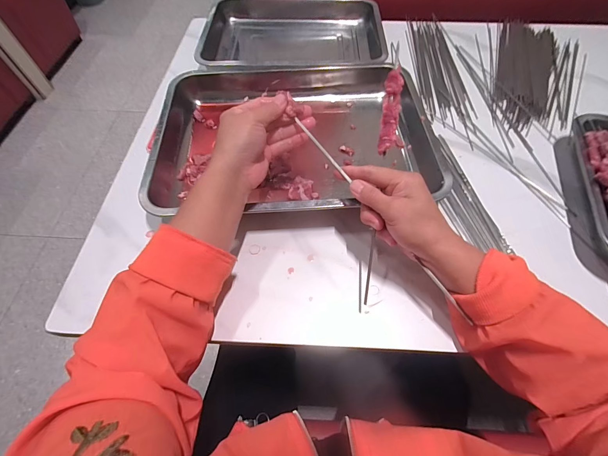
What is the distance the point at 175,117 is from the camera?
17.98 inches

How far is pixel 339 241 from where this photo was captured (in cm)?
38.7

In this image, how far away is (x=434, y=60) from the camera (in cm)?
60.3

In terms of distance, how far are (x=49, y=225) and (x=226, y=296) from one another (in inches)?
51.91

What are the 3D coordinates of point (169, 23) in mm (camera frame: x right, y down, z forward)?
(-910, -1386, 2041)

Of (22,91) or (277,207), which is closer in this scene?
(277,207)

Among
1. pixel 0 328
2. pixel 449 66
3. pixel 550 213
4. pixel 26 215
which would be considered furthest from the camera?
pixel 26 215

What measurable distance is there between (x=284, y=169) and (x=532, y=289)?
0.32m

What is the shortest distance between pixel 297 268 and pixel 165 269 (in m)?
0.15

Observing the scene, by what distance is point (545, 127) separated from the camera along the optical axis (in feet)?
1.65

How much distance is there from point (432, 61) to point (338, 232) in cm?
44.8

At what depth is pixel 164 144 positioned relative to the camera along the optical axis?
0.43 meters

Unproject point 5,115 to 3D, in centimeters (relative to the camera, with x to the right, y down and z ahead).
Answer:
(-145.2, -54.9, 146.9)

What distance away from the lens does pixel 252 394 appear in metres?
0.53

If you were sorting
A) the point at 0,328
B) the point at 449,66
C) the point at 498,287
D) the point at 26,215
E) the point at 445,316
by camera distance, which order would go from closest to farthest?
1. the point at 498,287
2. the point at 445,316
3. the point at 449,66
4. the point at 0,328
5. the point at 26,215

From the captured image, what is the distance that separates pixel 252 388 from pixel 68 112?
1795 millimetres

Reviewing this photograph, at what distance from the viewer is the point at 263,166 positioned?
0.34 meters

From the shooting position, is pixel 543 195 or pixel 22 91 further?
pixel 22 91

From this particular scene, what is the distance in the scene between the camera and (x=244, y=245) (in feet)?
1.26

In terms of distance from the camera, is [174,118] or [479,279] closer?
[479,279]

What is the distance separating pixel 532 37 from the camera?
0.65 meters

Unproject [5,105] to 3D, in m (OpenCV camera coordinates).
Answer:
(-1.451, -0.597, 1.466)

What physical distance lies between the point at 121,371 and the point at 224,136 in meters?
0.23
